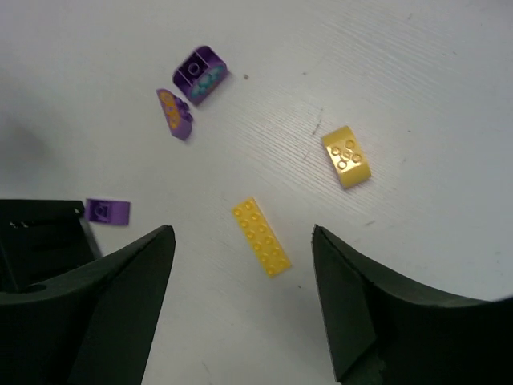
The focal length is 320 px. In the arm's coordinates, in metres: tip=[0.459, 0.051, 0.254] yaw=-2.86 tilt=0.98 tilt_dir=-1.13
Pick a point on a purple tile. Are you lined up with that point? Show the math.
Purple tile: at (175, 108)
Where the gripper would land if it went straight down: (296, 226)
Gap right in the image ≈ -0.144 m
Gap up in the image ≈ 0.144 m
Image right, in the arm's axes = (cos(yaw), sin(yaw)) = (cos(-2.86), sin(-2.86)) = (-0.961, -0.278)
Image up, in the arm's axes = (-sin(yaw), cos(yaw)) = (0.278, -0.961)
Move = gap right · image right + gap up · image up = -0.144 · (-0.961, -0.278) + 0.144 · (0.278, -0.961) = (0.178, -0.098) m
Target = tip + move = (0.459, 0.051) + (0.178, -0.098) = (0.637, -0.047) m
Length of the move = √(0.178² + (-0.098)²) = 0.203 m
Lined up (within 0.02 m)? 0.203 ≥ 0.02, so no
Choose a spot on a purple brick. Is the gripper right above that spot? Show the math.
Purple brick: at (198, 75)
Where the gripper would land if it went straight down: (296, 226)
Gap right in the image ≈ -0.111 m
Gap up in the image ≈ 0.179 m
Image right, in the arm's axes = (cos(yaw), sin(yaw)) = (cos(-2.86), sin(-2.86)) = (-0.961, -0.278)
Image up, in the arm's axes = (-sin(yaw), cos(yaw)) = (0.278, -0.961)
Move = gap right · image right + gap up · image up = -0.111 · (-0.961, -0.278) + 0.179 · (0.278, -0.961) = (0.156, -0.141) m
Target = tip + move = (0.459, 0.051) + (0.156, -0.141) = (0.615, -0.090) m
Length of the move = √(0.156² + (-0.141)²) = 0.210 m
Lined up (within 0.02 m)? 0.210 ≥ 0.02, so no
